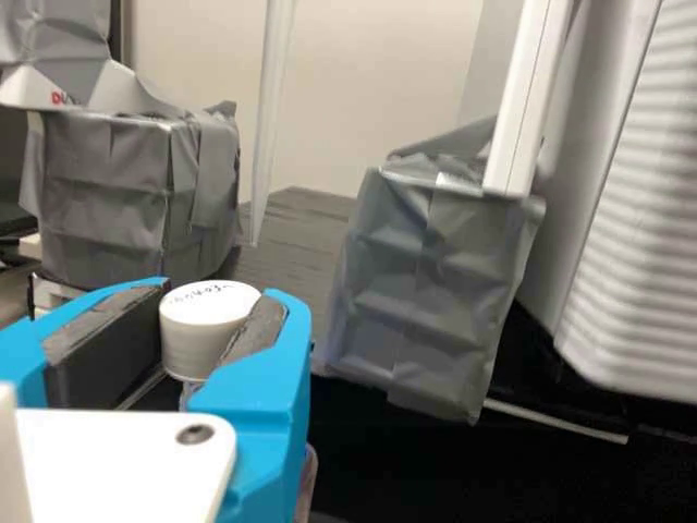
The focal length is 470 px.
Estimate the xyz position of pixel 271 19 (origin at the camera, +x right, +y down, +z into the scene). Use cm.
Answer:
(-3.7, -11.7, 23.1)

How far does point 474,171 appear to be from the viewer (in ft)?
0.781

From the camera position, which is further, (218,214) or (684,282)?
(218,214)

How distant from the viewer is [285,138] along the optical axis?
90.9cm

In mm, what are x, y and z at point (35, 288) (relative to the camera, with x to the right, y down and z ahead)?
(-218, 18, 335)

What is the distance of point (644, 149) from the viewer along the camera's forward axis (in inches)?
7.67

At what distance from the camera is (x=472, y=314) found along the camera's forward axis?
235 millimetres

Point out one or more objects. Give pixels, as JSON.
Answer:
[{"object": "white cap", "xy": [204, 298]}]

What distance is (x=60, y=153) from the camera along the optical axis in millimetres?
297

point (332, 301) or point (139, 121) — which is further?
point (139, 121)

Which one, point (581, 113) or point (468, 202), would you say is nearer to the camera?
point (468, 202)

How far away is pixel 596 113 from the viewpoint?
0.772ft

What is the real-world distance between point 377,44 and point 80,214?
2.168ft

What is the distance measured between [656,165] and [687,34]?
49mm

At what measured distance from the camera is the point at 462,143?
0.906 ft

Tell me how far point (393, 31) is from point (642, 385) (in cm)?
75.0

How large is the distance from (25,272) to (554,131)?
39.5 centimetres

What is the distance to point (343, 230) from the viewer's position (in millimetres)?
586
